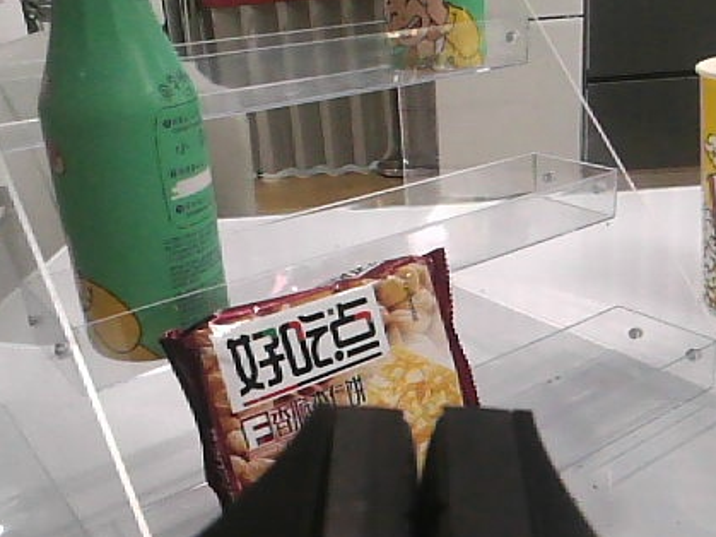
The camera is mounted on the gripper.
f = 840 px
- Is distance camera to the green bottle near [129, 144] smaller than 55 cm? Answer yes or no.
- Yes.
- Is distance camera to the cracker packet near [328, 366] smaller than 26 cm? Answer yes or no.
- No.
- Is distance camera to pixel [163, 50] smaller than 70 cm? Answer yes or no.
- Yes.
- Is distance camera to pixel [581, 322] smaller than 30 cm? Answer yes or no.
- No.
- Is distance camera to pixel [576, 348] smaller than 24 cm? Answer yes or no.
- No.
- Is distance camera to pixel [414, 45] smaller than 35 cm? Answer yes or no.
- No.
